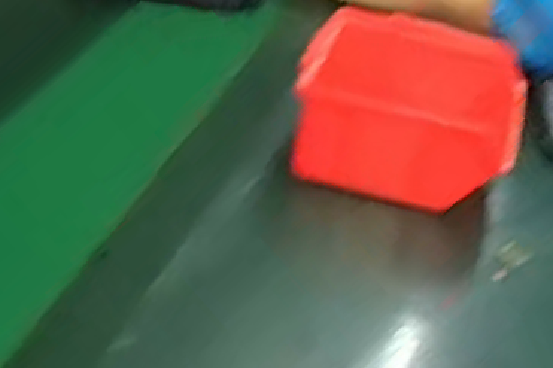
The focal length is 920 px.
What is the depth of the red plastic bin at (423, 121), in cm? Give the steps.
Opposite edges: (294, 85), (522, 137)
True size ≈ 14.8 cm
Size in pixels = √((522 - 294)² + (137 - 85)²) = 234 px
Distance = focal length · true size / size in pixels = 920 · 14.8 / 234 = 58.2 cm
